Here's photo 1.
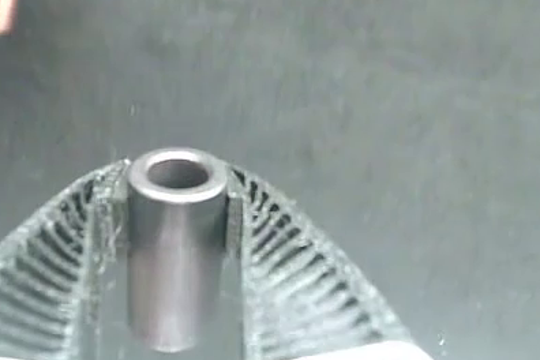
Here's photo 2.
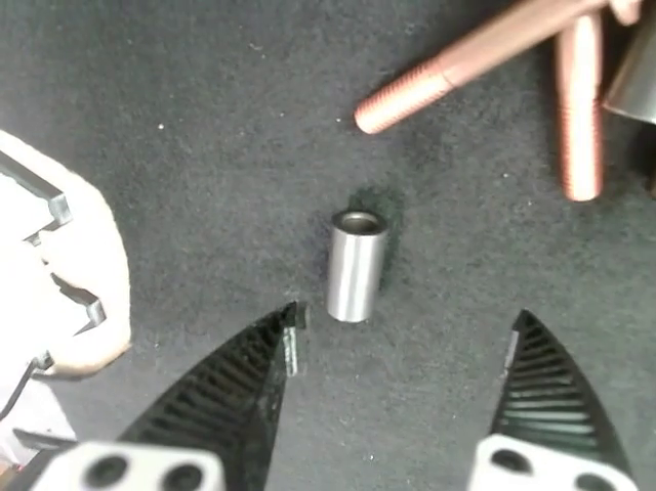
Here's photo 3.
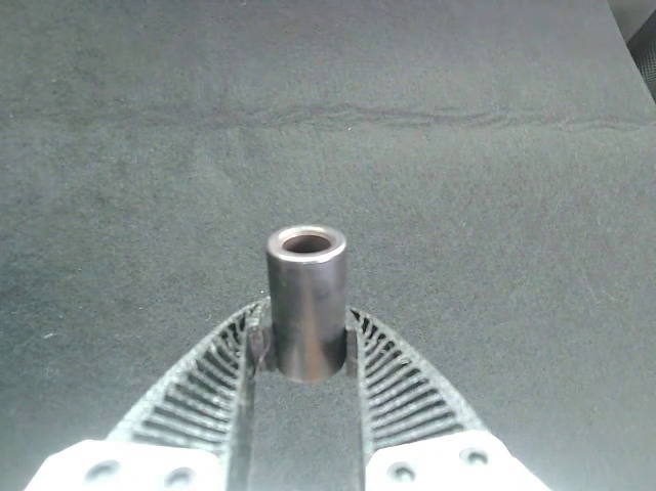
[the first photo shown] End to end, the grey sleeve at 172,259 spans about 0.043 metres.
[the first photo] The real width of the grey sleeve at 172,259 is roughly 0.020 metres.
